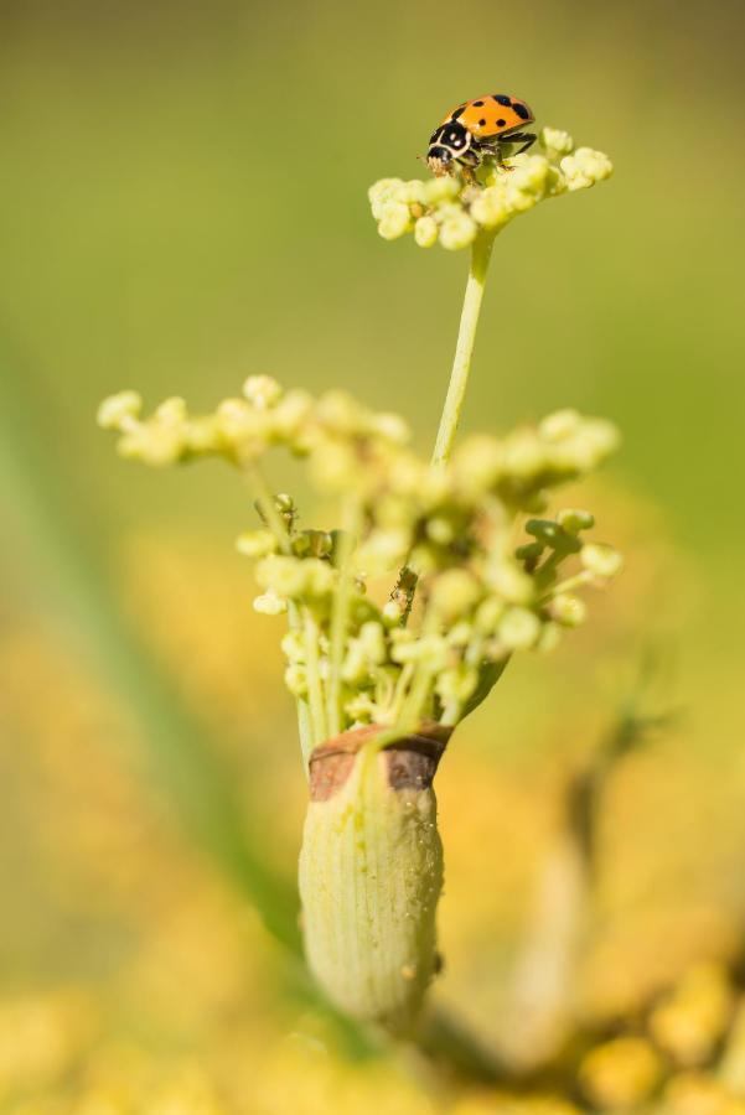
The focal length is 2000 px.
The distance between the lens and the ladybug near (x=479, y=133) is 9.8cm.
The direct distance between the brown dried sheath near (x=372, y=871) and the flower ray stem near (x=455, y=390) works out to 2.0cm.
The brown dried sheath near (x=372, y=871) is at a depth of 8.1cm.
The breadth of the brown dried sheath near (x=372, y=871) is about 0.6cm.
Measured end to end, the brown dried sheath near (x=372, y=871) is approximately 1.2cm.
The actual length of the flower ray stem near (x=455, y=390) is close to 1.6cm.
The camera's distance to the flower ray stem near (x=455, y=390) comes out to 7.8cm.
